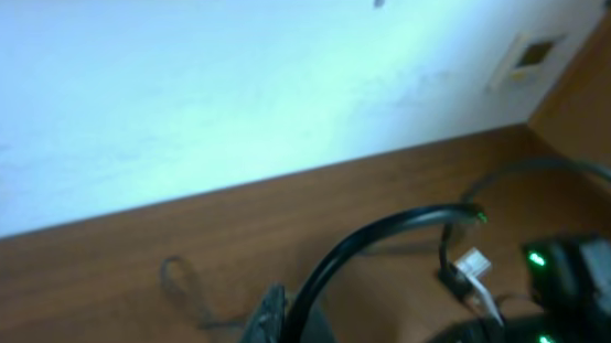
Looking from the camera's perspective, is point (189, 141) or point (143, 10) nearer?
point (143, 10)

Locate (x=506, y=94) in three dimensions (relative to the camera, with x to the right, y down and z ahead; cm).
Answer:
(46.1, -17.7, 82.9)

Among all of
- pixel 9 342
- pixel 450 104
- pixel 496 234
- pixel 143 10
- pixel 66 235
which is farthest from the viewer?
pixel 450 104

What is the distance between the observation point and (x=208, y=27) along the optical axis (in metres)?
0.440

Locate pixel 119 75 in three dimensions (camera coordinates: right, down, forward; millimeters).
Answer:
(-231, -119, 438)

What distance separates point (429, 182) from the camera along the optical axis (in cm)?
75.1

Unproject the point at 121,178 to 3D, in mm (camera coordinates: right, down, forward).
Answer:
(-288, 10, 552)

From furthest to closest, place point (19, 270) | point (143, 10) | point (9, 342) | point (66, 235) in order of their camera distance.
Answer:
point (66, 235)
point (19, 270)
point (9, 342)
point (143, 10)

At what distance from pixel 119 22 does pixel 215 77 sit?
0.443 ft

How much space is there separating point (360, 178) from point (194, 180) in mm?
324

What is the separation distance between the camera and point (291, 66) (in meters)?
0.534

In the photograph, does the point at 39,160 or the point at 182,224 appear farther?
the point at 182,224

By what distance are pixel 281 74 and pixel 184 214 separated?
0.291m

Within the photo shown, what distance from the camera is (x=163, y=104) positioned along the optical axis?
491mm

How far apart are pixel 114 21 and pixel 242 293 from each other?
395 mm

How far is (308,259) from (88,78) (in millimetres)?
404

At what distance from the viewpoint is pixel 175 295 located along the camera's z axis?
51.7 centimetres

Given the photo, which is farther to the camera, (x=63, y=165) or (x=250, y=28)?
(x=63, y=165)

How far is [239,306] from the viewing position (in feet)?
1.705

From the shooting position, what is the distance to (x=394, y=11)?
0.537 m

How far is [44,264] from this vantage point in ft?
1.709

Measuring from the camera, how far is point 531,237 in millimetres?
686

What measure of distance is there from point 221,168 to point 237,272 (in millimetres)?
183
